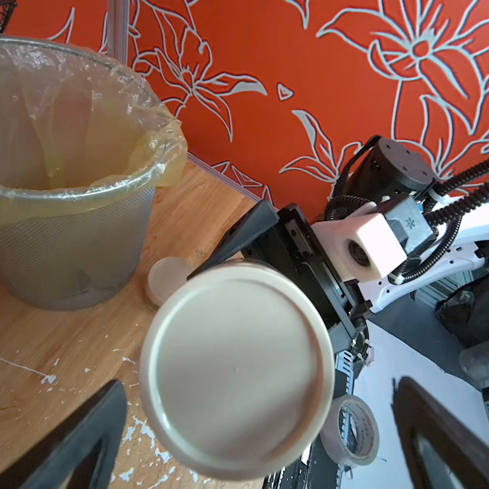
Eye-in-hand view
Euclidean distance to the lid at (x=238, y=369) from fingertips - 2 cm
